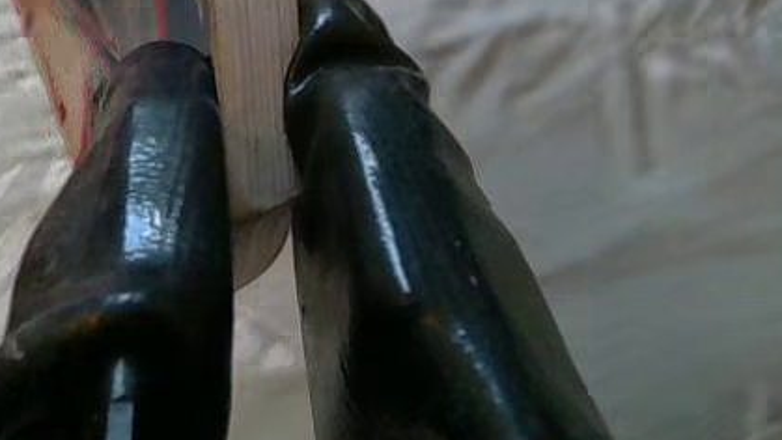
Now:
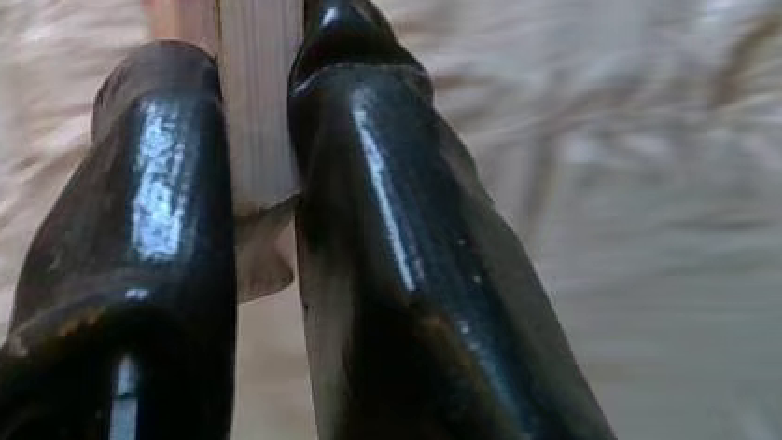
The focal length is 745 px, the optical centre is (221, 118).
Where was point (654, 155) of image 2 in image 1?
[721, 61]
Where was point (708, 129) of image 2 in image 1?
[754, 32]
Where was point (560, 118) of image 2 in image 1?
[638, 42]
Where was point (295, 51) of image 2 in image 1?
moved
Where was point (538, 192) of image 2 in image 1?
[640, 109]
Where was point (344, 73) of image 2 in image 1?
on the gripper
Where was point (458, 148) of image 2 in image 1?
on the gripper
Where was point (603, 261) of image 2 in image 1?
[715, 156]
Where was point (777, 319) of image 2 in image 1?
out of view
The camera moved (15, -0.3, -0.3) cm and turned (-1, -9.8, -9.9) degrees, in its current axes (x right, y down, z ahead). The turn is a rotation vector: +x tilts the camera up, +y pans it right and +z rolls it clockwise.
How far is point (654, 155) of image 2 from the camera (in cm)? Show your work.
In image 1: (721, 61)
Lens distortion: too large to triangulate
Estimated depth ≈ 39.8 cm
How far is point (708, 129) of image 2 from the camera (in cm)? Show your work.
In image 1: (754, 32)
Lens distortion: too large to triangulate
Estimated depth ≈ 40.2 cm
